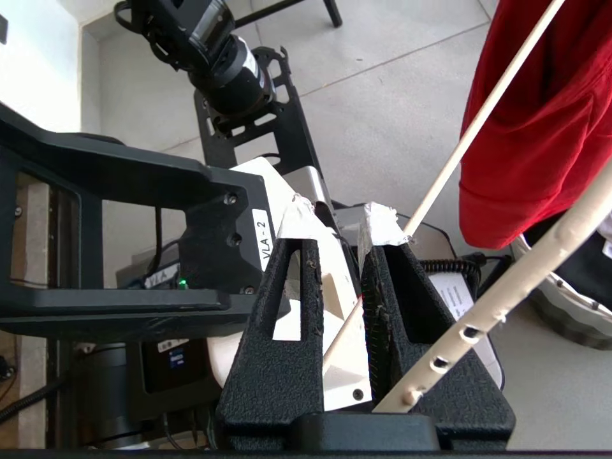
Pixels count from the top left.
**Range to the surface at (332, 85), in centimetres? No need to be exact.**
About 115 centimetres.

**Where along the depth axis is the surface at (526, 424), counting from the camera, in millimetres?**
About 744 millimetres.

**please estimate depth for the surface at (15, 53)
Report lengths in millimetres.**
About 1111 millimetres.

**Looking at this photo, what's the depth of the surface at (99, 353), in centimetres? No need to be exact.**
About 60 centimetres.

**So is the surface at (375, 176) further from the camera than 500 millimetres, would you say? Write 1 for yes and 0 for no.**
1

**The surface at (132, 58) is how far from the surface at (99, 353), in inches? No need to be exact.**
About 49 inches.

